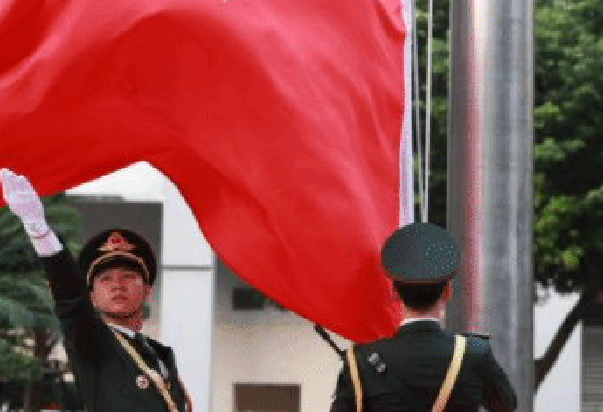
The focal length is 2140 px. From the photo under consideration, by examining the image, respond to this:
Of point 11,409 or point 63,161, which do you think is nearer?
point 63,161

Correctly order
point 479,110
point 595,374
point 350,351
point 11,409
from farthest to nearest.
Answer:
point 595,374 > point 11,409 > point 479,110 > point 350,351

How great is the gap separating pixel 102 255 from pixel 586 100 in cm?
1923

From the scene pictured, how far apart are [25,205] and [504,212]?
2503 mm

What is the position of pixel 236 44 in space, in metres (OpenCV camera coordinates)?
(-0.26, -0.64, 8.46)

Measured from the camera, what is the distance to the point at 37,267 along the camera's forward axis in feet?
75.6

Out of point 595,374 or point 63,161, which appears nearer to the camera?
point 63,161

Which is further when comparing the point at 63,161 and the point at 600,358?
the point at 600,358

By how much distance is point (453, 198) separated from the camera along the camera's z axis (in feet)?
29.6

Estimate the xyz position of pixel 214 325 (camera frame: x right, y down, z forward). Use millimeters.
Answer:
(-1437, 1969, 35155)

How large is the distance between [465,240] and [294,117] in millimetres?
961

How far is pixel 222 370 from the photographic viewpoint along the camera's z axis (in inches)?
1425

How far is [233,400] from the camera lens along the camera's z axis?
36.4 m

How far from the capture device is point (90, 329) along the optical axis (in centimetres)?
740

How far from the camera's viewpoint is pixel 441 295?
7307mm

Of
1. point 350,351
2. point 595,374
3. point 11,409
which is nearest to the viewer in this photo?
point 350,351

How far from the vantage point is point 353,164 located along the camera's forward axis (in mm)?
8593

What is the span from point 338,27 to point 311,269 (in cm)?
118

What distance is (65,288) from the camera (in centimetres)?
723

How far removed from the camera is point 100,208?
35250 mm

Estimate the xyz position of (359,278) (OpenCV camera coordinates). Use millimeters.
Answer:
(222, 280, 8263)

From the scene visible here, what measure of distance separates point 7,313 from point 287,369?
16048 mm

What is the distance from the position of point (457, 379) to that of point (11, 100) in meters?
2.18
